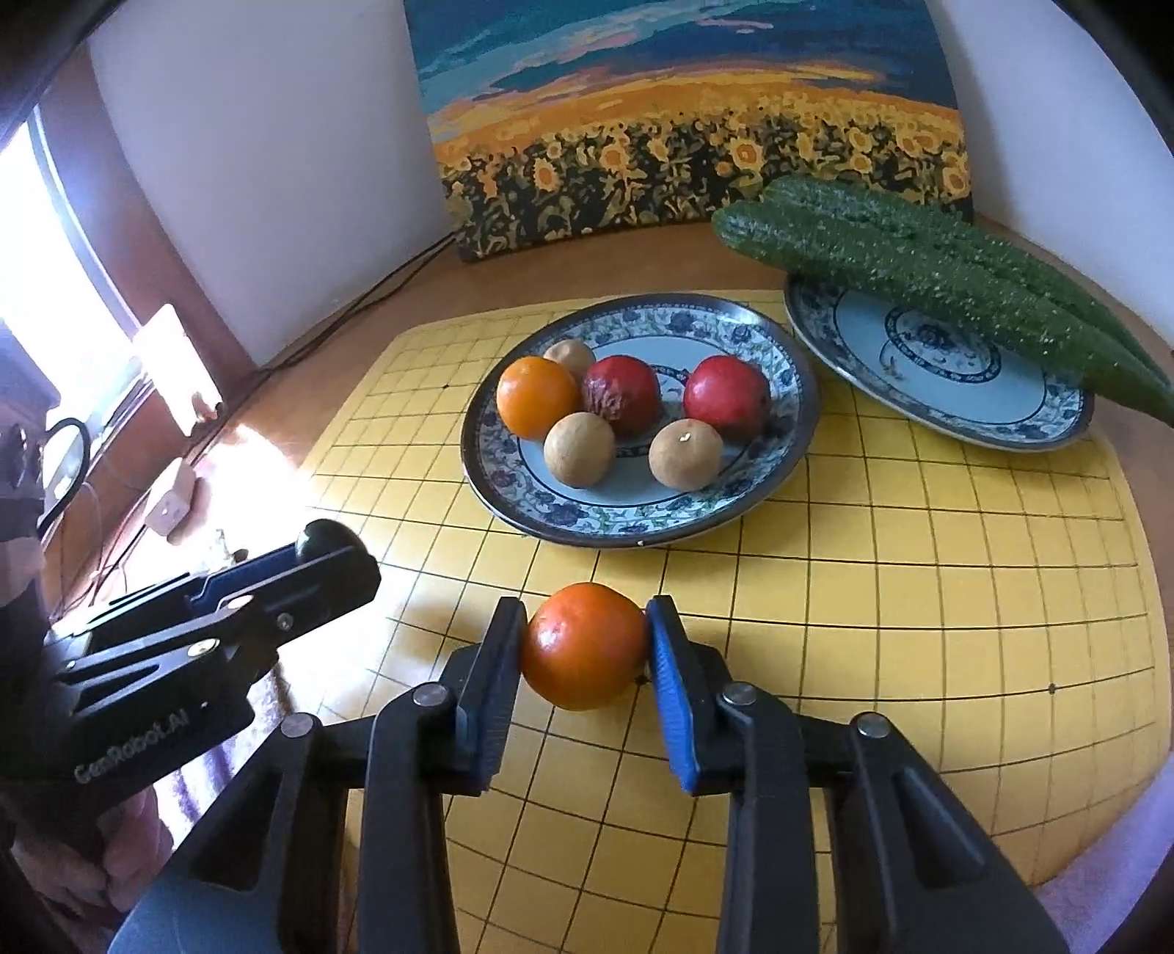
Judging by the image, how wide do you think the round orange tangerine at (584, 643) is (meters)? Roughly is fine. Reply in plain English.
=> The real-world width of the round orange tangerine at (584, 643) is close to 0.03 meters.
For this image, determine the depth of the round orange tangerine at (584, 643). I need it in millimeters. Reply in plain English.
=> The z-distance from the camera to the round orange tangerine at (584, 643) is 100 millimeters.
